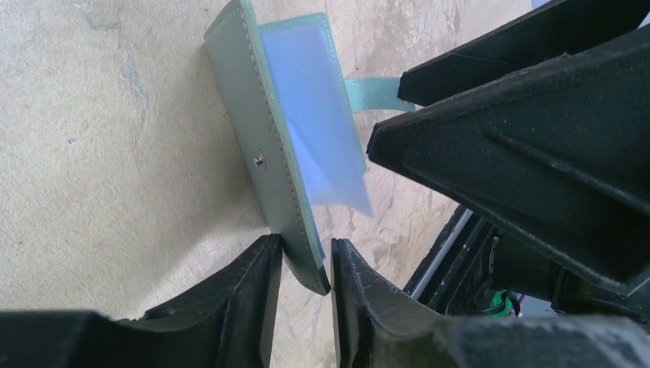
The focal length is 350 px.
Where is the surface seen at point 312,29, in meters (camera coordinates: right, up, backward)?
(-0.008, 0.091, -0.206)

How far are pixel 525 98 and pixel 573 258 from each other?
46mm

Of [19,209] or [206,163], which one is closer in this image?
[19,209]

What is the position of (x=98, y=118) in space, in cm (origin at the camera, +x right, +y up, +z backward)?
(-9.3, 2.7, -14.4)

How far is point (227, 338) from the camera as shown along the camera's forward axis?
2.59 inches

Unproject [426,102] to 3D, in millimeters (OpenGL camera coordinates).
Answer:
(49, 39, -170)

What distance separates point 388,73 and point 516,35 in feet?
0.396

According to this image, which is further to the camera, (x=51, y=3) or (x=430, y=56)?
(x=430, y=56)

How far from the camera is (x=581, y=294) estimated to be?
0.288 m

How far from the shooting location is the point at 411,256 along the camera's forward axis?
0.298m

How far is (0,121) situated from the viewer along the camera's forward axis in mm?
125

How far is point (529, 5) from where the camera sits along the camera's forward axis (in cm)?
41.5

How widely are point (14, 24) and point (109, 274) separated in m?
0.101

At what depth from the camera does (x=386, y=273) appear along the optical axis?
0.913ft

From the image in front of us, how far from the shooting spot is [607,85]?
0.084m

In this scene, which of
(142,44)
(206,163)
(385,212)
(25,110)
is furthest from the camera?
(385,212)

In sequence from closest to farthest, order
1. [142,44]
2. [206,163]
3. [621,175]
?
[621,175]
[142,44]
[206,163]

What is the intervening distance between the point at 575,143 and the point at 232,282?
0.096 m

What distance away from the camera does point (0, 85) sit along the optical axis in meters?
0.124

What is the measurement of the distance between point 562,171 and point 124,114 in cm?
16.2

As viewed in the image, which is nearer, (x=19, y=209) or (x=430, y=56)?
(x=19, y=209)

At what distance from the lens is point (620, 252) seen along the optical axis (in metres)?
0.096

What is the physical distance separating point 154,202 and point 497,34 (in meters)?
0.167
